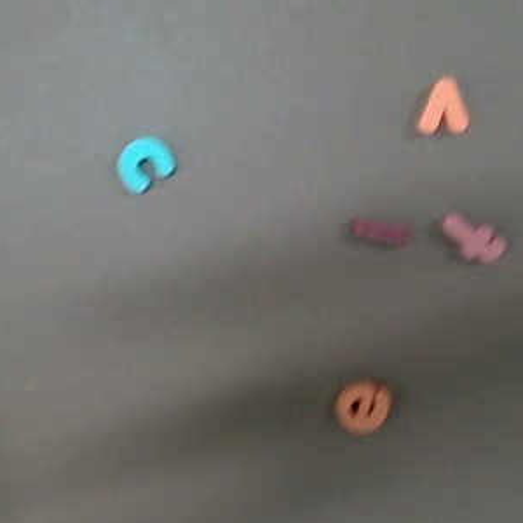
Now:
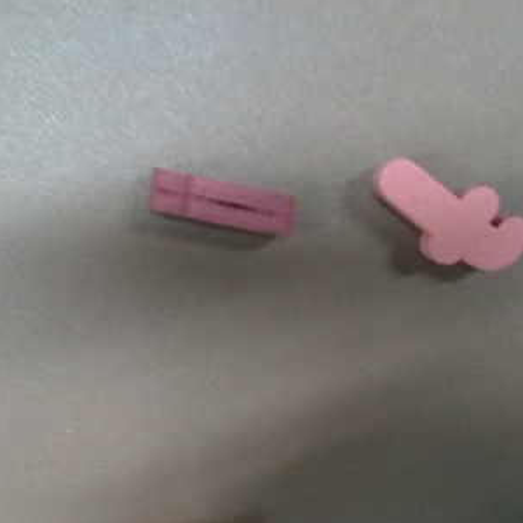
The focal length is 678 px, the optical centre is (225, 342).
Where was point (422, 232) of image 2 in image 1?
[460, 245]
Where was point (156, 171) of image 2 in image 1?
[352, 220]
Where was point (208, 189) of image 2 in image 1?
[374, 228]
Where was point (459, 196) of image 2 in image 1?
[477, 228]
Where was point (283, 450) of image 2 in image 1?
[397, 338]
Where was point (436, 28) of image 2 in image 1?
[467, 162]
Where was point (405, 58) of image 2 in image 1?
[454, 174]
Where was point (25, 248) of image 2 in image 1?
[295, 249]
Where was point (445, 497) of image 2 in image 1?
[467, 361]
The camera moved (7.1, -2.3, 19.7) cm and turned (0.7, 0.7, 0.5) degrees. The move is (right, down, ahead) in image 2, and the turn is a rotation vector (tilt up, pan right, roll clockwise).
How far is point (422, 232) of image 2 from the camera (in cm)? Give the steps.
Match in image 1: (460, 245)
Lens distortion: small
Without the rotation = (460, 245) rotated by (-0.7, -0.7, -0.5) degrees = (450, 252)
Shift in x = 450 - 422 = 28 px
Pixels from centre = 450 - 225 = 225 px
Depth = (focal length × move right - pixels from centre × move ahead) / shift = (678 × 7.1 - 225 × 19.7) / 28 = (4813.8 - 4432.5) / 28 = 381.3 / 28 = 13.6 cm
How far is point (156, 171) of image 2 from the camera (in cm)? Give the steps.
Match in image 1: (352, 220)
Lens distortion: small
Without the rotation = (352, 220) rotated by (-0.7, -0.7, -0.5) degrees = (342, 228)
Shift in x = 342 - 156 = 186 px
Pixels from centre = 342 - 225 = 117 px
Depth = (focal length × move right - pixels from centre × move ahead) / shift = (678 × 7.1 - 117 × 19.7) / 186 = (4813.8 - 2304.9) / 186 = 2508.9 / 186 = 13.5 cm
